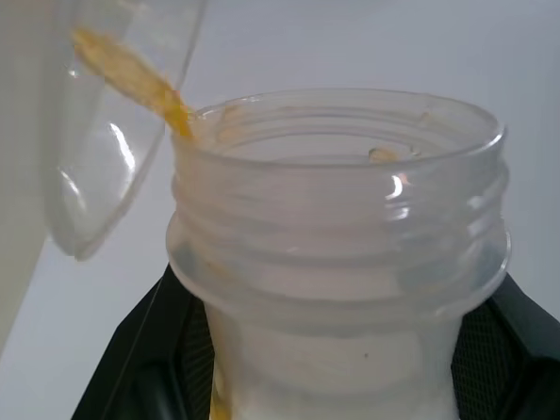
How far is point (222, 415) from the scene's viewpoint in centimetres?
7.9

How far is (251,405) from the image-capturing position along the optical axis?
7.5cm

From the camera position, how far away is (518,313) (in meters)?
0.065

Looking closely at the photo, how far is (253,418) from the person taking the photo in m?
0.076

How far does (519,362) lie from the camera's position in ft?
0.198

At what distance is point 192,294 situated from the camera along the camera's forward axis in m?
0.069

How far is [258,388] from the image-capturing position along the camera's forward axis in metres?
0.073

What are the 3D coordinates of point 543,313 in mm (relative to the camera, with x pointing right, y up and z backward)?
(47, -18, -66)

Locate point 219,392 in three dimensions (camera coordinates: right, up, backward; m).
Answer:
(-0.013, -0.039, -0.078)

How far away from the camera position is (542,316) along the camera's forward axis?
0.065 metres

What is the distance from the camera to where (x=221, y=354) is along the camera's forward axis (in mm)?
74

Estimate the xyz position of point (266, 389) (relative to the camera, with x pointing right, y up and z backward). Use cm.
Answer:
(-0.3, -3.5, -7.2)
